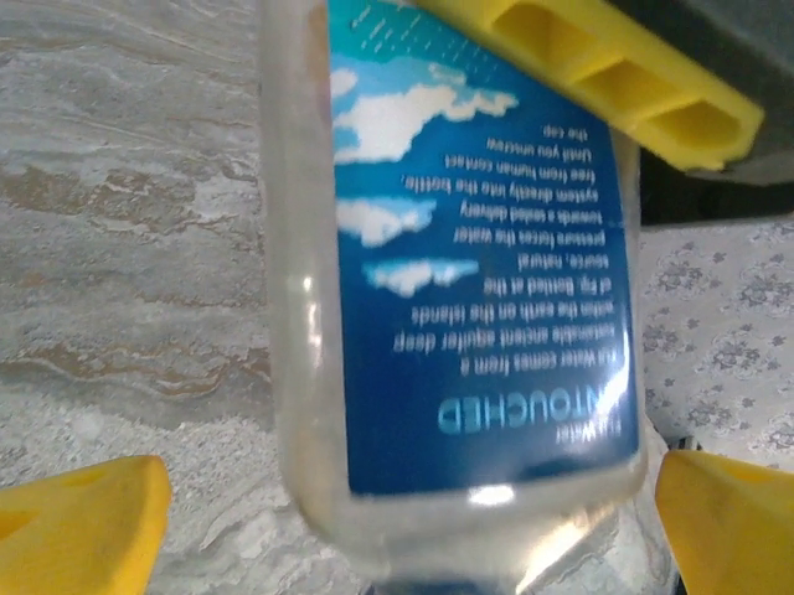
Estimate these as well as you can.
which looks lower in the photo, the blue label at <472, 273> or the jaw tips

The jaw tips

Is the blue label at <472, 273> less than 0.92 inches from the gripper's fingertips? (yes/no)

No

